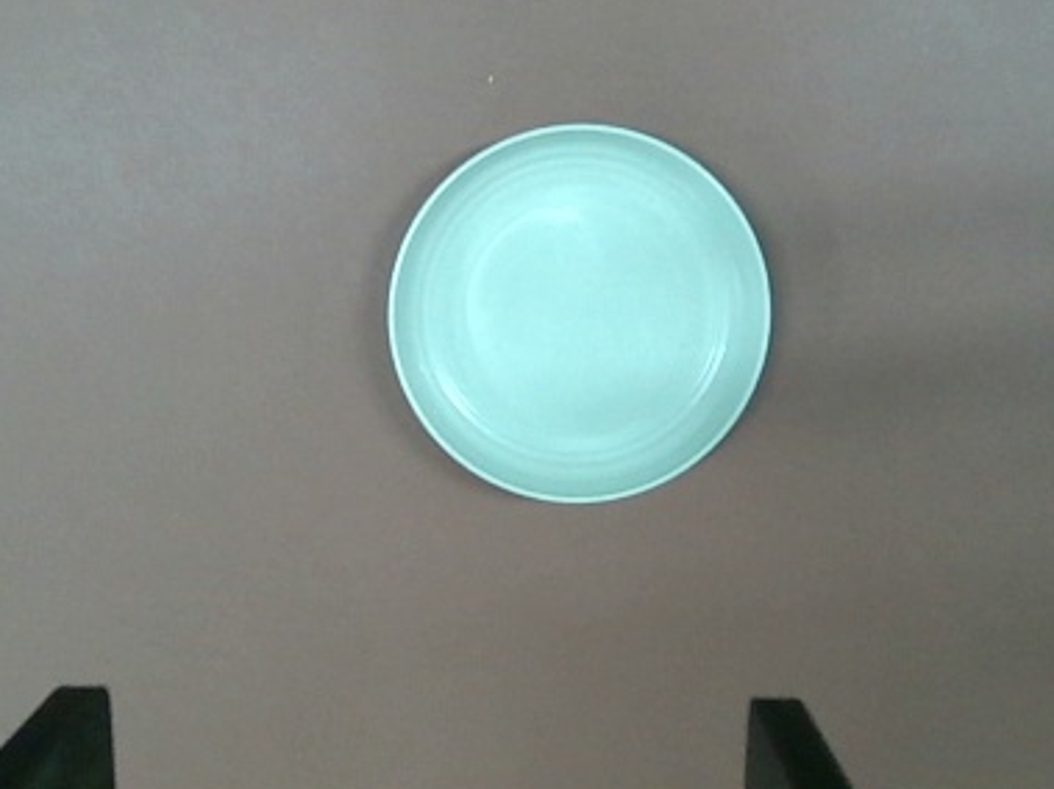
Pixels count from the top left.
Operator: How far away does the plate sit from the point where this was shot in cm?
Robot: 54.3
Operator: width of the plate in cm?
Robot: 18.5
